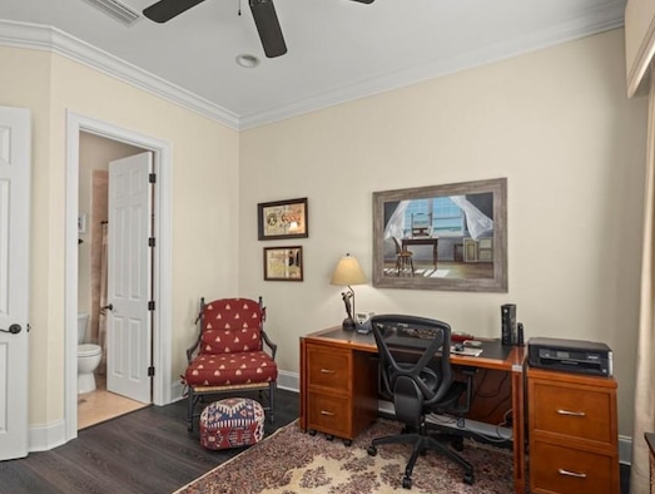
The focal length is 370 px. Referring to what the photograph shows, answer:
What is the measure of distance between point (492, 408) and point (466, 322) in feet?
2.10

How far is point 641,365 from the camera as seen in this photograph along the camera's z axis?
6.76 feet

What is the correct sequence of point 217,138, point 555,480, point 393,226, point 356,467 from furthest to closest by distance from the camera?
point 217,138, point 393,226, point 356,467, point 555,480

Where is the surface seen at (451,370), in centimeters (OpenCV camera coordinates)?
(74, 74, 221)

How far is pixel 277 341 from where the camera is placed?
153 inches

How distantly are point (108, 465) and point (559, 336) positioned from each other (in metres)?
3.15

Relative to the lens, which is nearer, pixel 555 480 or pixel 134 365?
pixel 555 480

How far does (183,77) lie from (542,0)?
2.79 metres

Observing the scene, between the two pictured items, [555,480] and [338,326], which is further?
[338,326]

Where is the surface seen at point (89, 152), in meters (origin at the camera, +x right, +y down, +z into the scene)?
(-2.78, -1.10, 4.27)

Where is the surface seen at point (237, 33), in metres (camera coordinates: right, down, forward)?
(-0.65, -1.53, 2.68)

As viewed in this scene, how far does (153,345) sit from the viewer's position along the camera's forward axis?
3.39 meters

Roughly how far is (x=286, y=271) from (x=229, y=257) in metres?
0.76

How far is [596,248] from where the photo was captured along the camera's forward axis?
2490 mm

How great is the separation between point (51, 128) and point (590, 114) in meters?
3.76

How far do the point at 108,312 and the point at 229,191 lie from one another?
1.83 m

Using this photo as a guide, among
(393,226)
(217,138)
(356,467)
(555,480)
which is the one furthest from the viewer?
(217,138)

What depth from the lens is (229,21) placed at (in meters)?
2.56

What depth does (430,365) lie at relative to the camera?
7.39 ft

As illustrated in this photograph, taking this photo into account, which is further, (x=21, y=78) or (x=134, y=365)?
(x=134, y=365)

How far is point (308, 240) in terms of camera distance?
370 centimetres

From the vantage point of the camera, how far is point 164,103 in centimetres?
349

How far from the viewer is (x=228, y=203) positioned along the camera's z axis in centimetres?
415
